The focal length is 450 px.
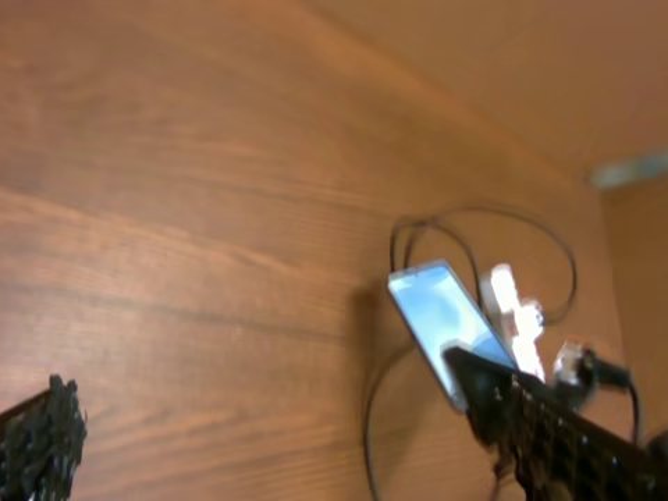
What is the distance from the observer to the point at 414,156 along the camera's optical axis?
0.691 metres

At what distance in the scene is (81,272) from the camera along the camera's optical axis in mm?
368

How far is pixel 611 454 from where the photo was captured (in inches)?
2.73

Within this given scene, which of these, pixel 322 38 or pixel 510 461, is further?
pixel 322 38

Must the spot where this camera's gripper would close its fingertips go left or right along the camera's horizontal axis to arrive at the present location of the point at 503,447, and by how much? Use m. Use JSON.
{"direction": "right", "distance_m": 0.146}

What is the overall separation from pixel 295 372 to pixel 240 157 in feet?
0.790

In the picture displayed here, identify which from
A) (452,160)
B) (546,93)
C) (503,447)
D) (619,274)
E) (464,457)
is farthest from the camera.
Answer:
(619,274)

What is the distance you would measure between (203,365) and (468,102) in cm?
66.0

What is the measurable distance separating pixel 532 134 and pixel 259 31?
615 millimetres

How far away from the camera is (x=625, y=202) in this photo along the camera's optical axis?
3.520 ft

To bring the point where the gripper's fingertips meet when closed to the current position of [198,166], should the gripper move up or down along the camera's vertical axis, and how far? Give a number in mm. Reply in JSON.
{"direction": "up", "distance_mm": 121}

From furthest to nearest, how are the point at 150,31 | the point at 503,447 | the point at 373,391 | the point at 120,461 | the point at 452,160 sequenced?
the point at 452,160
the point at 373,391
the point at 150,31
the point at 503,447
the point at 120,461

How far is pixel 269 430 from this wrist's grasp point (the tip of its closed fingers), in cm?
38.4

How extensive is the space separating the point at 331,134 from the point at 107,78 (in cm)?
27.6

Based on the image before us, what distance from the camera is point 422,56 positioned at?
2.388 feet

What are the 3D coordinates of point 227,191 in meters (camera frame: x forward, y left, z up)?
(0.475, 0.114, 0.063)

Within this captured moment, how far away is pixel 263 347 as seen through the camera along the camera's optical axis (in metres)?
0.462

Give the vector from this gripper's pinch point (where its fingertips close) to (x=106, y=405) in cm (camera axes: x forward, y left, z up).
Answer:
(26.4, 18.0, -9.4)

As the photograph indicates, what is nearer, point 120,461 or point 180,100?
point 120,461

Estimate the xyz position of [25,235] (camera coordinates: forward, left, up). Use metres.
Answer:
(0.347, 0.250, 0.012)

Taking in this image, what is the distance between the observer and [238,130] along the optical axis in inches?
19.74

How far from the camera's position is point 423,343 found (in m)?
0.470

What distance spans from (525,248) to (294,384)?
54.5 centimetres

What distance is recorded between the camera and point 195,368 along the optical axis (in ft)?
1.353

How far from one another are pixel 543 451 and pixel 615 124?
3.222ft

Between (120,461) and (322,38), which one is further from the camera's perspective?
(322,38)

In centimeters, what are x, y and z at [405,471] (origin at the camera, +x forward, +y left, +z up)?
(54.7, -8.5, -26.5)
